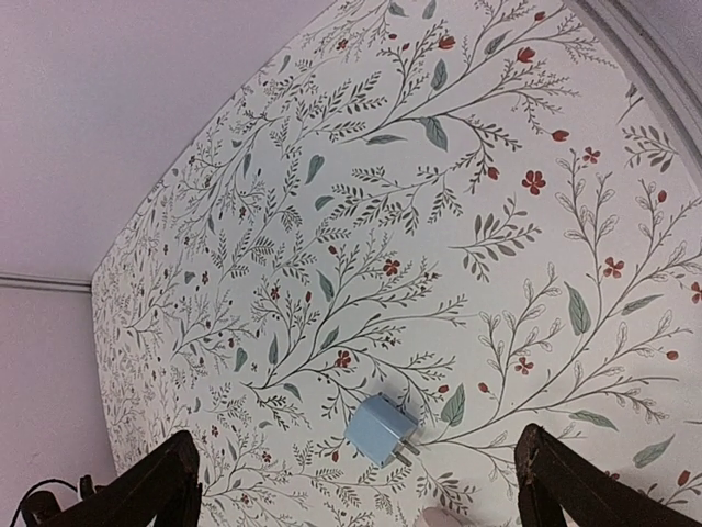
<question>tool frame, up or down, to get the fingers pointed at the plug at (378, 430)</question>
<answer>Go down.</answer>
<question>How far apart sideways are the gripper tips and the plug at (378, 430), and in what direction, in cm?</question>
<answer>About 1.9 cm right, I think.</answer>
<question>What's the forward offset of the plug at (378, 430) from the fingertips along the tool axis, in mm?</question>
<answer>119 mm in the pointing direction.</answer>
